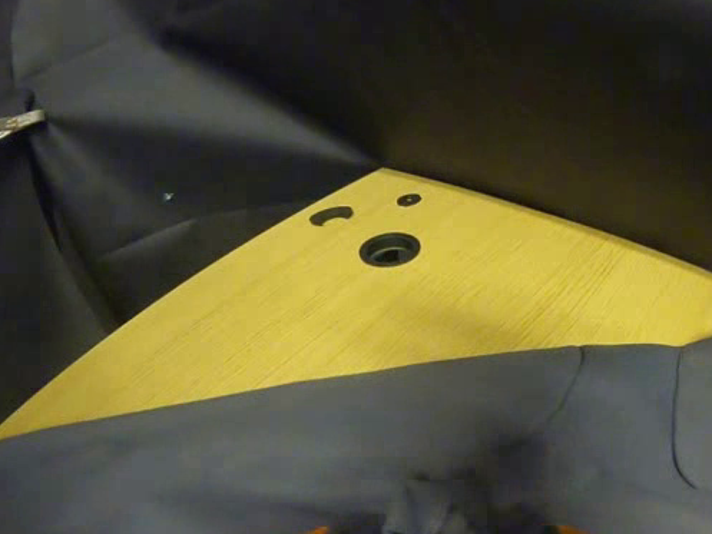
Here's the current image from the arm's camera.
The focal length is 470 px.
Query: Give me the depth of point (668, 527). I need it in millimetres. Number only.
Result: 147
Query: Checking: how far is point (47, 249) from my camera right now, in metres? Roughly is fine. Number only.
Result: 0.74
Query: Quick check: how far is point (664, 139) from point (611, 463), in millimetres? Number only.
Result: 247
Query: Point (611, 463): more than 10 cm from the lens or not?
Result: Yes.
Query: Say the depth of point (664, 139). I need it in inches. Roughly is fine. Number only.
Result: 10
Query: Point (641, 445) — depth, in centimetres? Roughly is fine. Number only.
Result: 19
